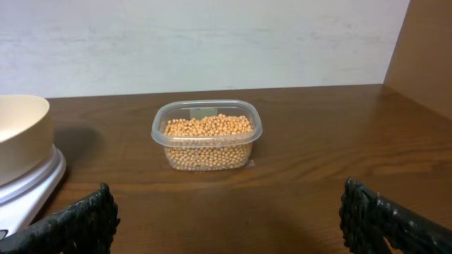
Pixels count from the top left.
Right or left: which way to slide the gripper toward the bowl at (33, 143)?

Left.

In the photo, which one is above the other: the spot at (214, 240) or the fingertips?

The fingertips.

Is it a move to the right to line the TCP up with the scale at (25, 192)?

No.

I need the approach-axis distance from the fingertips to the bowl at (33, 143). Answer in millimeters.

Around 168 mm.

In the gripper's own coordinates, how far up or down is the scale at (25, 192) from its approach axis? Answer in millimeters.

Down: 122 mm.

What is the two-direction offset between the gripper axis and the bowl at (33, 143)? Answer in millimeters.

Left: 233 mm, then down: 63 mm.

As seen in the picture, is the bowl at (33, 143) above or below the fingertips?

Above.

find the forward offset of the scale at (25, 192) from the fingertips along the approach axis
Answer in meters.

Around 0.148 m.

